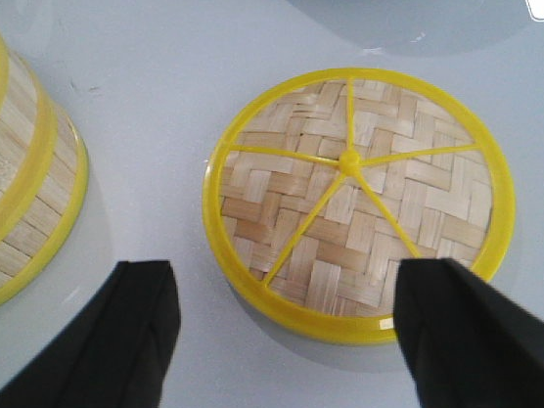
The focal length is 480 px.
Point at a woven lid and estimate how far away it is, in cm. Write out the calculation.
Pixel: (351, 172)
Endpoints: (228, 277), (480, 122)
Apparent size = sqrt((480 - 228)**2 + (277 - 122)**2) = 296 px
Physical size ~ 21.9 cm
Depth = focal length * physical size / apparent size = 480 * 21.9 / 296 = 35.5 cm
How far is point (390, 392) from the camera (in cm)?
30.0
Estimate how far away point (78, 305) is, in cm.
35.2
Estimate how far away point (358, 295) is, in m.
0.31
